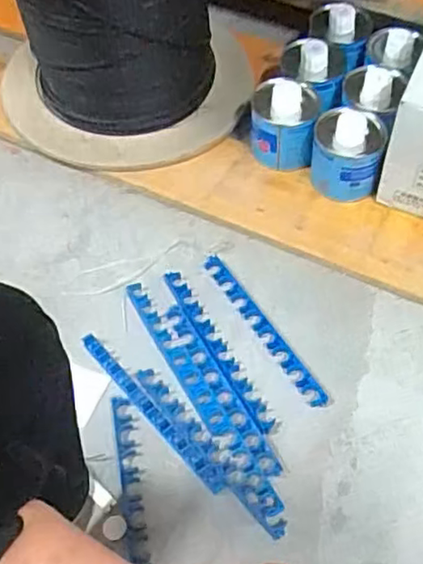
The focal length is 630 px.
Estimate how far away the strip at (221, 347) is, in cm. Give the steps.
Opposite edges: (168, 273), (270, 433)
Actual span ~ 23.8 cm
Span in pixels = sqrt((270 - 168)**2 + (433 - 273)**2) = 190 px
Distance from the camera = focal length * actual span / span in pixels = 630 * 23.8 / 190 = 78.9 cm
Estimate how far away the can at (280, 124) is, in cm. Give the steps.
Opposite edges: (283, 77), (283, 171)
Actual span ~ 13.6 cm
Span in pixels = 171 - 77 = 94 px
Distance from the camera = focal length * actual span / span in pixels = 630 * 13.6 / 94 = 91.1 cm
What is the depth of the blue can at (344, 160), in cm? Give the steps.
Opposite edges: (346, 107), (346, 202)
Actual span ~ 13.5 cm
Span in pixels = 202 - 107 = 95 px
Distance from the camera = focal length * actual span / span in pixels = 630 * 13.5 / 95 = 89.5 cm
